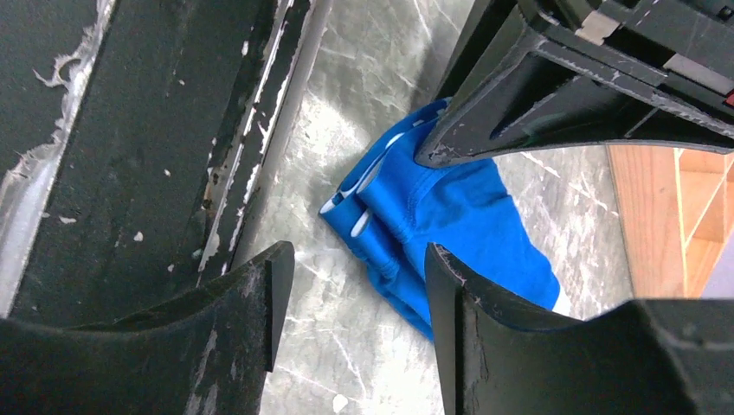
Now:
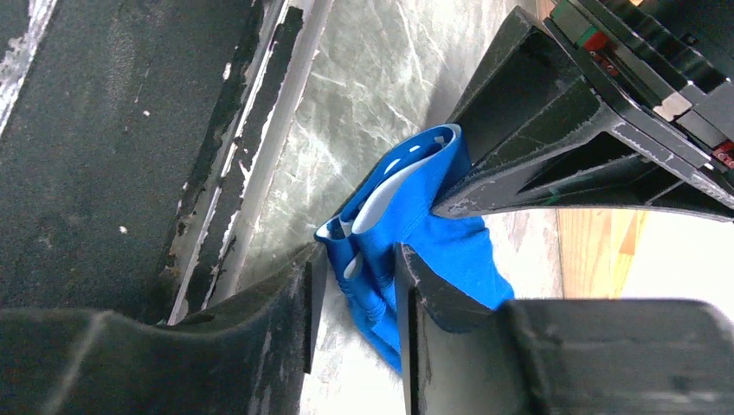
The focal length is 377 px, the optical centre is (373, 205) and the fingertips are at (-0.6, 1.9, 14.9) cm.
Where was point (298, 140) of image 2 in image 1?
[311, 106]
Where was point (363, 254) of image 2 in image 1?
[371, 210]
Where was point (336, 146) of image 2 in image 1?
[348, 112]
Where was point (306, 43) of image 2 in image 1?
[316, 22]
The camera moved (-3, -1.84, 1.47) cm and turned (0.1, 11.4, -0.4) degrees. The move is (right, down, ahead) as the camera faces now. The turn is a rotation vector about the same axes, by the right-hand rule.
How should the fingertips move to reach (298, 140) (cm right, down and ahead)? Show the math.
In image 1: (311, 106)
Lens distortion: small
Without the rotation = (311, 106) rotated by (-0.1, -11.4, 0.4) degrees = (231, 101)
Parallax in x = 231 − 298 = -67 px
Pixels from centre = 231 − 373 = -142 px
Depth = (focal length × move right − pixels from centre × move ahead) / parallax = (377 × (-3) − (-142) × 1.47) / (-67) = (-1131 − (-208.74)) / (-67) = -922.26 / (-67) = 13.8 cm
Right of the camera = (x − centre x) × depth / focal length = (298 − 373) × 13.8 / 377 = -2.7 cm
Down from the camera = (y − centre y) × depth / focal length = (140 − 205) × 13.8 / 377 = -2.4 cm
Offset = (right, down, depth) − fingertips = (-2.7, -2.4, 13.8) − (-0.6, 1.9, 14.9) = (-2.1, -4.3, -1.1) cm
Between the fingers? no
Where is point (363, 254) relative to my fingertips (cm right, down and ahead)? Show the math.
In image 1: (371, 210)
Lens distortion: small
Without the rotation = (371, 210) rotated by (-0.1, -11.4, 0.4) degrees = (295, 210)
Parallax in x = 295 − 363 = -68 px
Pixels from centre = 295 − 373 = -78 px
Depth = (focal length × move right − pixels from centre × move ahead) / parallax = (377 × (-3) − (-78) × 1.47) / (-68) = (-1131 − (-114.66)) / (-68) = -1016.34 / (-68) = 14.9 cm
Right of the camera = (x − centre x) × depth / focal length = (363 − 373) × 14.9 / 377 = -0.4 cm
Down from the camera = (y − centre y) × depth / focal length = (254 − 205) × 14.9 / 377 = 1.9 cm
Offset = (right, down, depth) − fingertips = (-0.4, 1.9, 14.9) − (-0.6, 1.9, 14.9) = (0.2, 0.0, 0.0) cm
Between the fingers? yes
